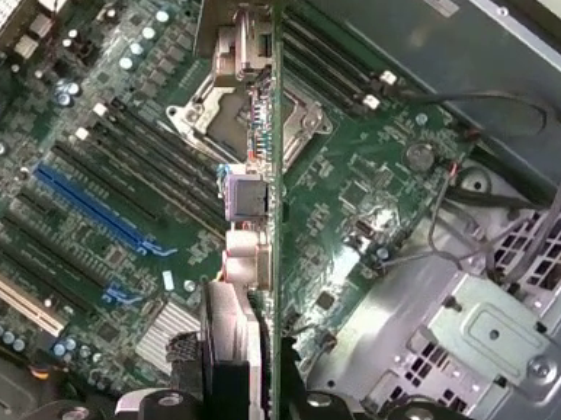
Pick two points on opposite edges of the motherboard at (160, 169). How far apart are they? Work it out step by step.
True size ≈ 29.7 cm
Edge pixels: (11, 63), (355, 307)
Apparent size = √((355 - 11)² + (307 - 63)²) = 422 px
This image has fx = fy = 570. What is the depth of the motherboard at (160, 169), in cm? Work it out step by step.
Distance = focal length × true size / apparent size = 570 × 29.7 / 422 = 40.1 cm
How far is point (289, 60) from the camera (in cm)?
40.3
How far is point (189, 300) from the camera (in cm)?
40.9
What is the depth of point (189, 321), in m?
0.404
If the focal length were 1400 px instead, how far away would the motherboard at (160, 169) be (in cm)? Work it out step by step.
Distance = focal length × true size / apparent size = 1400 × 29.7 / 422 = 98.5 cm
